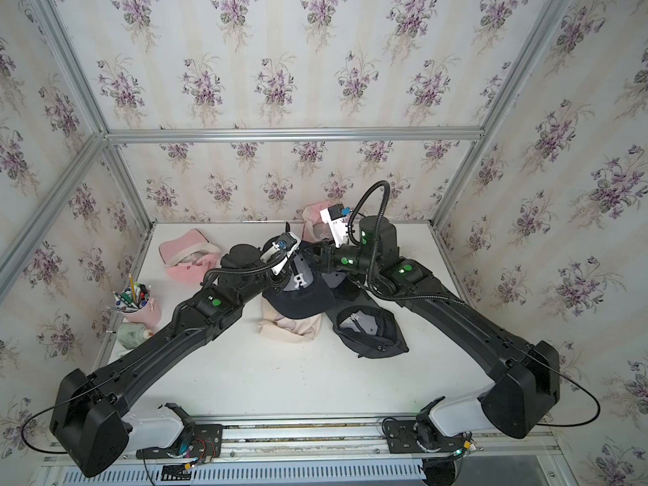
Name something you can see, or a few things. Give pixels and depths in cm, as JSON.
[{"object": "pink pen holder cup", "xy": [135, 303], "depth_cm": 90.5}, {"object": "pink cap", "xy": [188, 258], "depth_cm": 111.5}]
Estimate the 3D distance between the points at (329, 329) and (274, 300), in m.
0.221
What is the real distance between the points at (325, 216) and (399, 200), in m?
0.676
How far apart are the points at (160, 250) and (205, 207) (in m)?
0.251
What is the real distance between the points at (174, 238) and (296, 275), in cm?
59.1
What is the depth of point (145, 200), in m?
1.192
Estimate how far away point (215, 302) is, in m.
0.551
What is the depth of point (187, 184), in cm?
114.1
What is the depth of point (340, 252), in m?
0.660
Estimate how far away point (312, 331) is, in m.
0.908
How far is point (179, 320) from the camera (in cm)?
51.0
